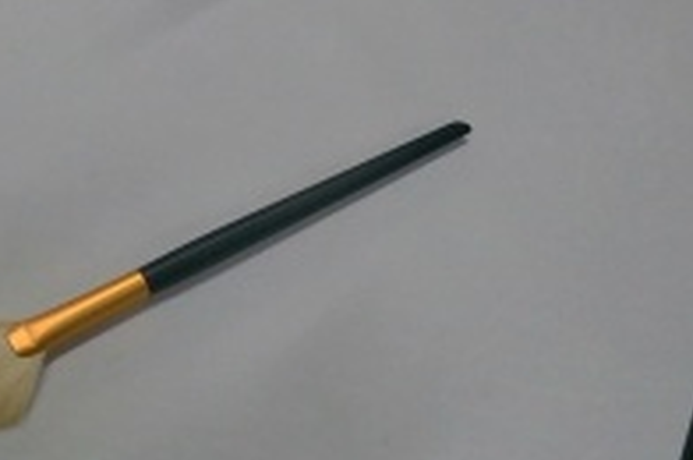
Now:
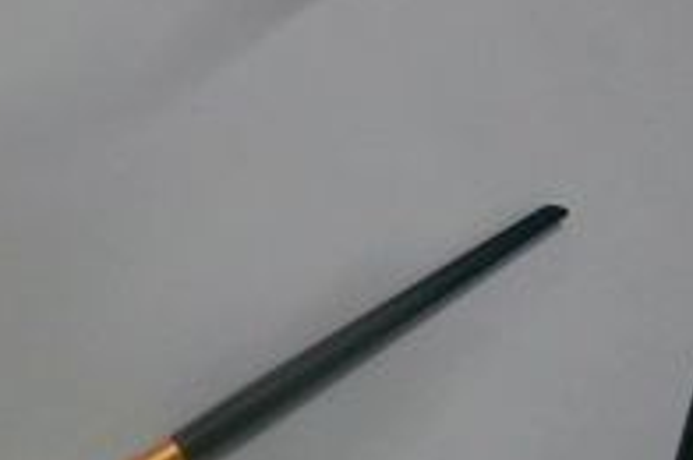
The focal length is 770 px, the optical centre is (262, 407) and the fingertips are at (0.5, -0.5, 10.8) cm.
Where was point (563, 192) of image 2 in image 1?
[468, 114]
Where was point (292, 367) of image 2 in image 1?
[237, 224]
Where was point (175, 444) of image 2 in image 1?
[139, 273]
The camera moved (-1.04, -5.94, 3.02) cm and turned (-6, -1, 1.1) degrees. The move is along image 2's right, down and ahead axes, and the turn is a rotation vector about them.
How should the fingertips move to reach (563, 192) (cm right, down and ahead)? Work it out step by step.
Match in image 1: (468, 114)
Lens distortion: small
Corrected for the turn = (468, 114) rotated by (6, 1, -1.1) degrees = (486, 11)
Disparity in y = 11 - 192 = -181 px
Pixels from centre = 11 - 407 = -396 px
Depth = (focal length * move down - pixels from centre * move ahead) / disparity = (770 * (-5.94) - (-396) * 3.02) / (-181) = (-4573.8 - (-1195.92)) / (-181) = -3377.88 / (-181) = 18.7 cm
Right of the camera = (x - centre x) * depth / focal length = (563 - 262) * 18.7 / 770 = 7.3 cm
Down from the camera = (y - centre y) * depth / focal length = (192 - 407) * 18.7 / 770 = -5.2 cm
Offset = (right, down, depth) - fingertips = (7.3, -5.2, 18.7) - (0.5, -0.5, 10.8) = (6.8, -4.7, 7.9) cm
Would the fingertips close on that exact spot? no
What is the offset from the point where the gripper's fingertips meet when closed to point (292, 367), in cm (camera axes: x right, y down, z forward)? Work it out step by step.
Match in image 1: (237, 224)
Lens distortion: small
Corrected for the turn = (237, 224) rotated by (6, 1, -1.1) degrees = (245, 137)
Disparity in y = 137 - 367 = -230 px
Pixels from centre = 137 - 407 = -270 px
Depth = (focal length * move down - pixels from centre * move ahead) / disparity = (770 * (-5.94) - (-270) * 3.02) / (-230) = (-4573.8 - (-815.4)) / (-230) = -3758.4 / (-230) = 16.3 cm
Right of the camera = (x - centre x) * depth / focal length = (292 - 262) * 16.3 / 770 = 0.6 cm
Down from the camera = (y - centre y) * depth / focal length = (367 - 407) * 16.3 / 770 = -0.8 cm
Offset = (right, down, depth) - fingertips = (0.6, -0.8, 16.3) - (0.5, -0.5, 10.8) = (0.1, -0.3, 5.5) cm
Would the fingertips close on that exact spot? no
